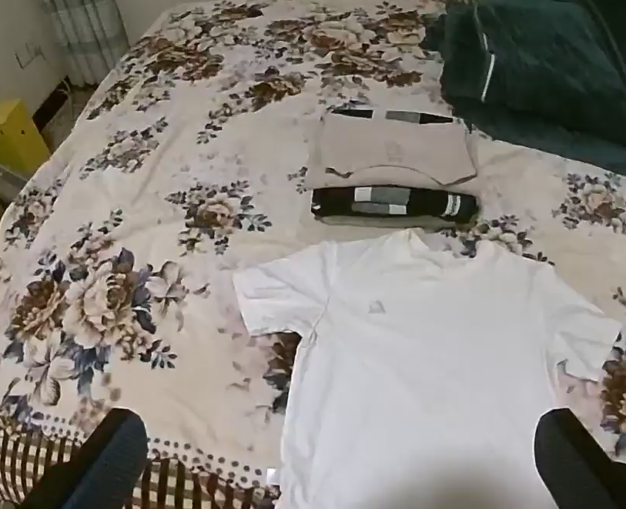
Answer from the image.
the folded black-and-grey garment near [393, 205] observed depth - 0.710 m
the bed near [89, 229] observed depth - 0.828 m
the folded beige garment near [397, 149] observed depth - 0.712 m
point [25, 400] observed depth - 0.639 m
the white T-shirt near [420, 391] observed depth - 0.608 m
